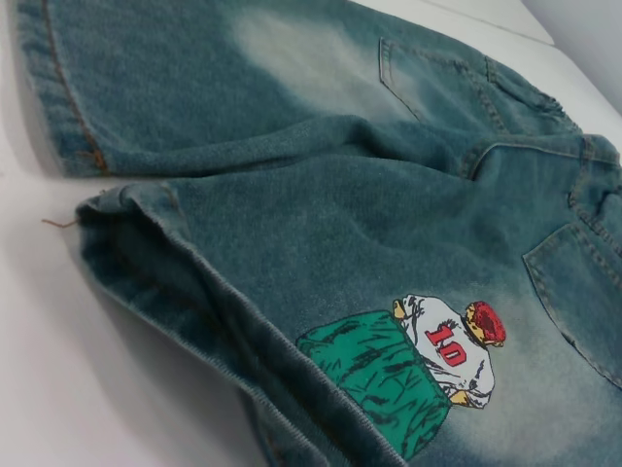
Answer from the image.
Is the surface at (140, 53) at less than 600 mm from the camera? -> Yes.
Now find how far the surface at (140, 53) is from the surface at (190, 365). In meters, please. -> About 0.151 m.
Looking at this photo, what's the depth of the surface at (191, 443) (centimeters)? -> About 16.6 cm.
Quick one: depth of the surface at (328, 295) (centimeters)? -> About 22.7 cm.
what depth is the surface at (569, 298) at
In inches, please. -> About 13.4 in.
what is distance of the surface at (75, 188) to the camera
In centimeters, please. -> About 20.0 cm.
